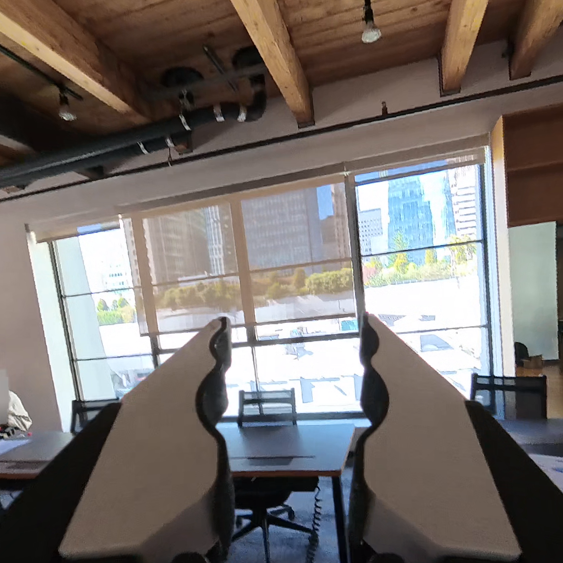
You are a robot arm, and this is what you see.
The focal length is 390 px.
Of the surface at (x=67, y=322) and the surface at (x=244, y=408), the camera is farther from the surface at (x=67, y=322).
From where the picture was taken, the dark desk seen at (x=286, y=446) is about 2.10m away.
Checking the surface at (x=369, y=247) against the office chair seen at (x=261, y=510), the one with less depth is the office chair seen at (x=261, y=510).
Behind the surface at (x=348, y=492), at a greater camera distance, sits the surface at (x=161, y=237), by 1.76m.
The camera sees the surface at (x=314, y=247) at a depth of 4.08m.
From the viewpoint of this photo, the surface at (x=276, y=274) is 4.19m away.
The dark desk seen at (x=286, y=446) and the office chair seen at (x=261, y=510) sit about 0.52m from each other.
